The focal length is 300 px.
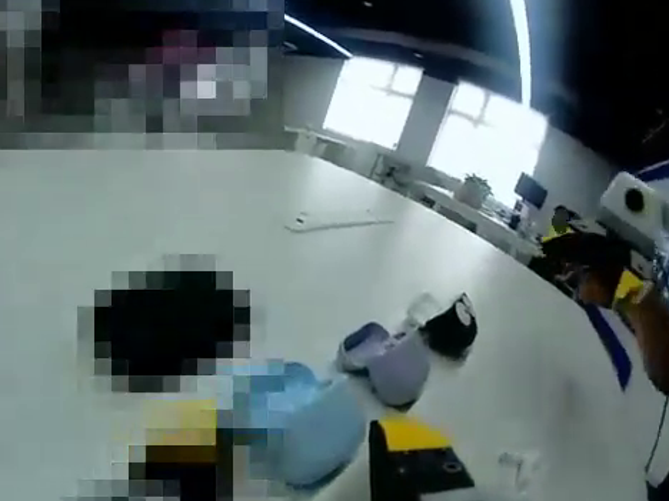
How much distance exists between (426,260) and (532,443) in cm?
30.1

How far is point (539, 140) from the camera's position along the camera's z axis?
3.495 metres

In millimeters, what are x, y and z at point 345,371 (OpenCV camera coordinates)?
(8, 73, 172)

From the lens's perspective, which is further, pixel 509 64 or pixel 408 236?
pixel 509 64

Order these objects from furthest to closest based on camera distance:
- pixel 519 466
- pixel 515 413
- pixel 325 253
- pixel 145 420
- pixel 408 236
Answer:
pixel 408 236 > pixel 325 253 > pixel 515 413 > pixel 519 466 > pixel 145 420

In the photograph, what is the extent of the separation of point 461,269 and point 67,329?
0.502 meters

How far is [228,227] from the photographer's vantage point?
0.971 feet

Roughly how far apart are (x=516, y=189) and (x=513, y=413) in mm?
4352

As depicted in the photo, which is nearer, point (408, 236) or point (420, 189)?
point (408, 236)

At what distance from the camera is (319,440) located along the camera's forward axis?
9.5cm

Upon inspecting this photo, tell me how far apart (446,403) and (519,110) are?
16.011 feet

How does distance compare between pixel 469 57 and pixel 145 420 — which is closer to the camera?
pixel 145 420

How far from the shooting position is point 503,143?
12.457 feet

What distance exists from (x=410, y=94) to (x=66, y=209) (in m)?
4.962

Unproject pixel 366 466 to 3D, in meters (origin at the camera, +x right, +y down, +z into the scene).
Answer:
(0.018, 0.101, 0.116)

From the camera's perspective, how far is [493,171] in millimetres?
3965

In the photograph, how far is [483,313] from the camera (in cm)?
33.6

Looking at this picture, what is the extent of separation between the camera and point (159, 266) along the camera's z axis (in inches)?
7.75

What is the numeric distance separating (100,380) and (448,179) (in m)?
4.707

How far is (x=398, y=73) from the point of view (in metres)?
4.258

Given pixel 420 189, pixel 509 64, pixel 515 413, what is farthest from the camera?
pixel 509 64

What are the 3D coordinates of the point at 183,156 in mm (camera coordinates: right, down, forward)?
(-295, -196, 530)

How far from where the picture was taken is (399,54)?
4084 mm
